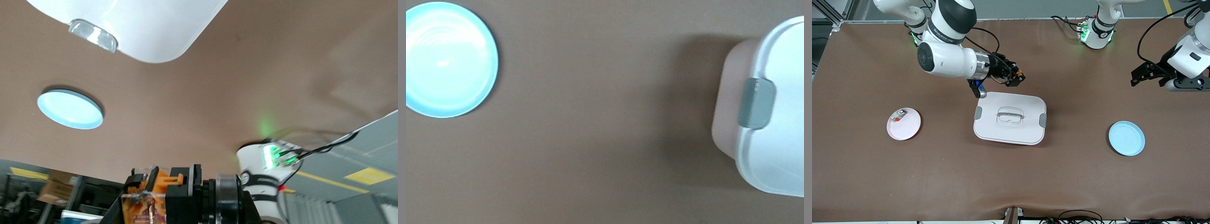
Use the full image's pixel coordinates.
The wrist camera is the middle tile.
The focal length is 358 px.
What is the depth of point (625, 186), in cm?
63.1
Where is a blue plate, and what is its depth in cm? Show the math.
Location: (440, 58)
Opposite edges: (440, 2), (440, 117)
Size in pixels = 117 - 2 = 115 px
Physical size ~ 18.4 cm
Depth = focal length * physical size / size in pixels = 358 * 18.4 / 115 = 57.3 cm
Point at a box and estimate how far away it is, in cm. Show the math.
Location: (796, 108)
Opposite edges: (779, 25), (779, 192)
Size in pixels = 192 - 25 = 167 px
Physical size ~ 22.1 cm
Depth = focal length * physical size / size in pixels = 358 * 22.1 / 167 = 47.4 cm
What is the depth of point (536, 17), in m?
0.58
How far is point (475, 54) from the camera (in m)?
0.58
